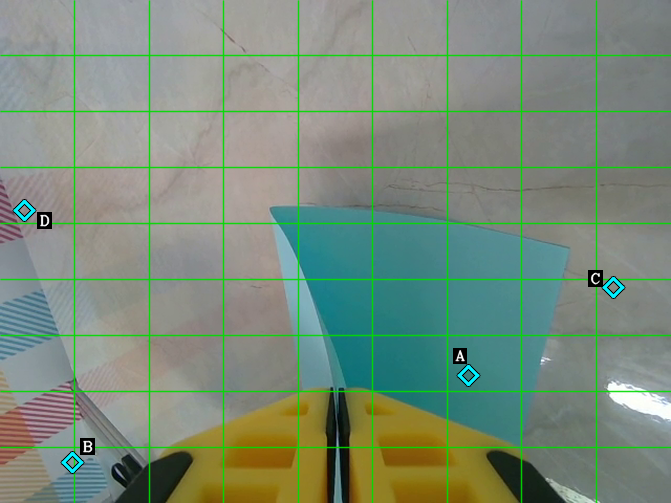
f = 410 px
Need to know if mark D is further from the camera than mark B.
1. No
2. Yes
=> 1
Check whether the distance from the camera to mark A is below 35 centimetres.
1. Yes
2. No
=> 1
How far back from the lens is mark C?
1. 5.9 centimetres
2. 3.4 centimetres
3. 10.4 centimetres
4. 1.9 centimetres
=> 3
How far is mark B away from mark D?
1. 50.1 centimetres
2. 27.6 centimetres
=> 1
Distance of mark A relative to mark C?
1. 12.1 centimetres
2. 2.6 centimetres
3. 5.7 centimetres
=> 3
